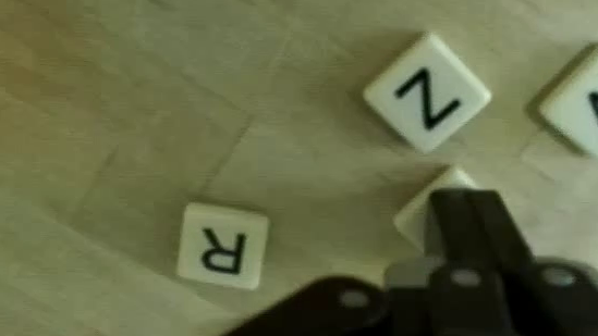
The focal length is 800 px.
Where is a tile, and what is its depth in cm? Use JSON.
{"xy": [428, 95], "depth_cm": 15.9}
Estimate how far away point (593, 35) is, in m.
0.157
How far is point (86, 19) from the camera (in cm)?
15.9
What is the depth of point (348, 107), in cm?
16.6
